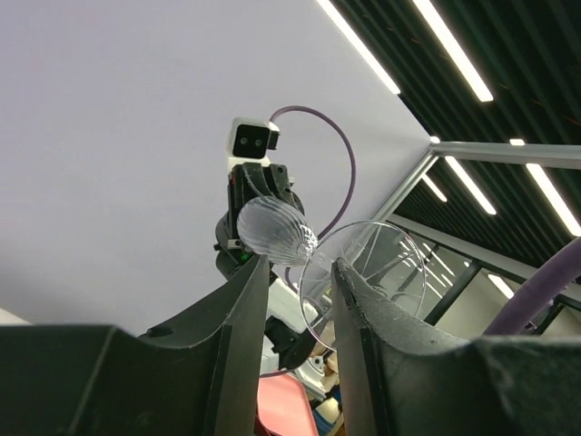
(1) Compute the depth difference, the point at 402,194 minus the point at 241,100. Use a full sentence.
Solution: Seen from the camera, the point at 402,194 lies further off than the point at 241,100 by about 16 centimeters.
(2) How far off is the point at 407,98 from whoever took this picture? Use a full sentence.
Solution: The distance between the lens and the point at 407,98 is 301 centimeters.
(3) Depth reading at the point at 446,179? Use a full sentence.
Solution: The range from the camera to the point at 446,179 is 381 centimeters.
(4) What's the range from the camera to the point at 455,109? Use a full sentence.
Solution: The range from the camera to the point at 455,109 is 267 centimeters.
(5) Checking: how far is the point at 560,213 from my camera right now? Answer in a sentence.
Solution: The distance from the camera to the point at 560,213 comes out to 282 centimeters.
